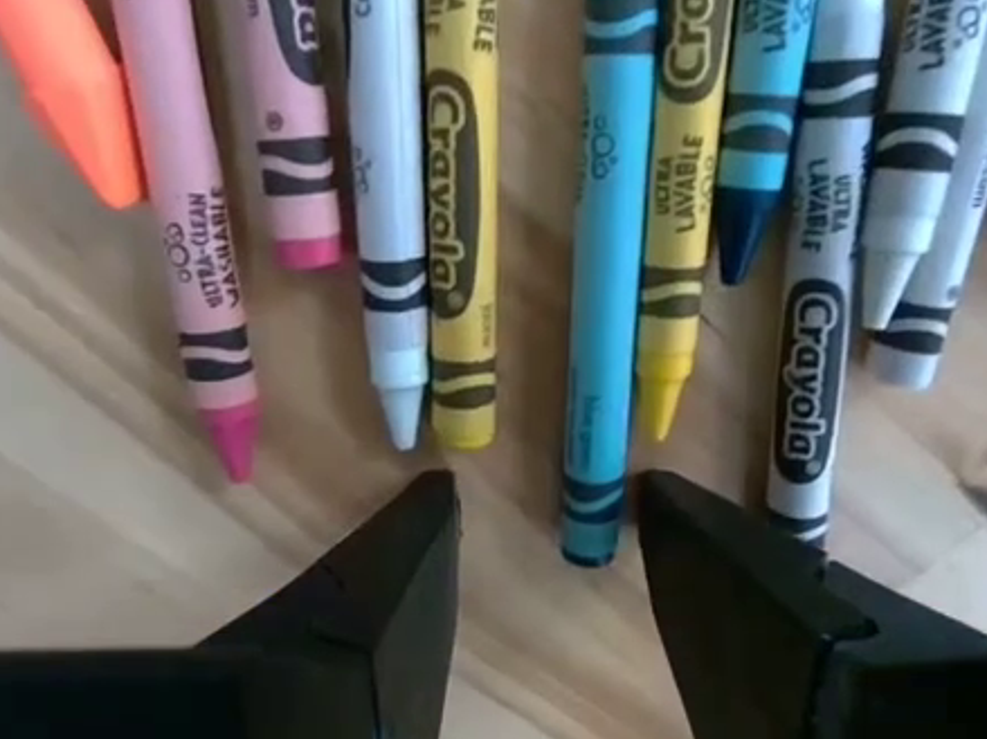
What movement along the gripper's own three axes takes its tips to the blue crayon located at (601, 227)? right 0.3cm / up 4.1cm / back 0.4cm
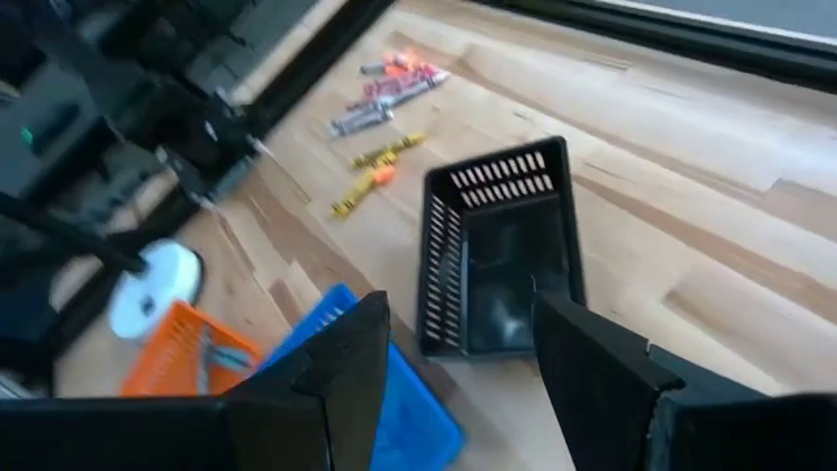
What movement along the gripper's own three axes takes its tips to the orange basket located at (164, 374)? left 27.4cm / down 22.3cm / forward 24.7cm
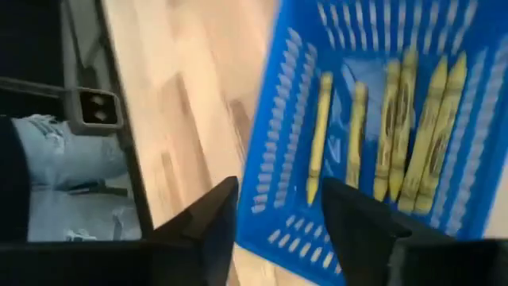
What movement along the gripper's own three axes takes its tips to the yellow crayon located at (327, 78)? right 3.8cm / up 3.5cm / forward 9.0cm
